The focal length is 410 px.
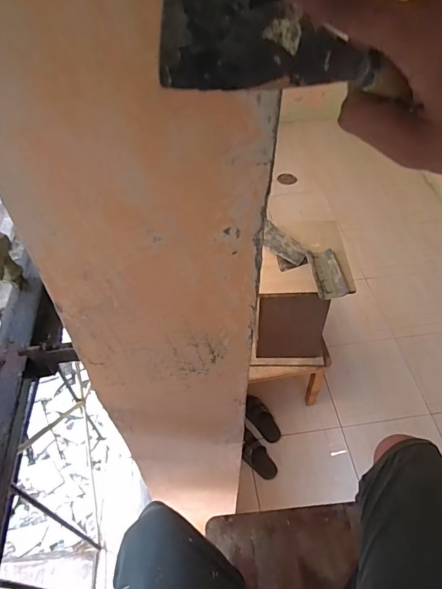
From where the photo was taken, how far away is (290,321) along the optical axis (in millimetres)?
1476

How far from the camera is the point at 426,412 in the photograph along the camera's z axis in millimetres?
1724

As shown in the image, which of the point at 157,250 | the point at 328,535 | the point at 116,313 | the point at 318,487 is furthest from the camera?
the point at 318,487

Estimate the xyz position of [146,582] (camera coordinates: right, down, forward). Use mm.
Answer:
(-102, 392, 552)

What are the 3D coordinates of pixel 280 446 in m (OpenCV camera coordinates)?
(0.241, 0.614, 1.640)

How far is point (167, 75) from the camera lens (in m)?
0.174

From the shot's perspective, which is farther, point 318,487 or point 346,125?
point 318,487

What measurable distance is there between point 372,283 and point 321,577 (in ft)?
5.518

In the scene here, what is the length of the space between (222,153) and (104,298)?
165 mm

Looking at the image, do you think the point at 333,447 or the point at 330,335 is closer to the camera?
the point at 333,447

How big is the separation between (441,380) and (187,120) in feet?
6.249

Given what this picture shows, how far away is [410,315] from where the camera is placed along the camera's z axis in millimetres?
1915

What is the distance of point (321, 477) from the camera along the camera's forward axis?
5.147 ft

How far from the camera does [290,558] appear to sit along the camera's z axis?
76.3 cm

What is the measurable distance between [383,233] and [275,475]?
155.8 cm

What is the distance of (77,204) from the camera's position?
28.7 cm

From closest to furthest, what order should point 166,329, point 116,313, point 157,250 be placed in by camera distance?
1. point 157,250
2. point 116,313
3. point 166,329

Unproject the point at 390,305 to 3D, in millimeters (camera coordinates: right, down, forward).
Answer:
(827, 52, 1996)

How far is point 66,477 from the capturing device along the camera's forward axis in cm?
174.6

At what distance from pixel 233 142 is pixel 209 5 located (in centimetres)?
10.8

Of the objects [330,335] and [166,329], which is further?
[330,335]

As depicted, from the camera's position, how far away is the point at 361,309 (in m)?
2.120

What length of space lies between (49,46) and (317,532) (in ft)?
2.882
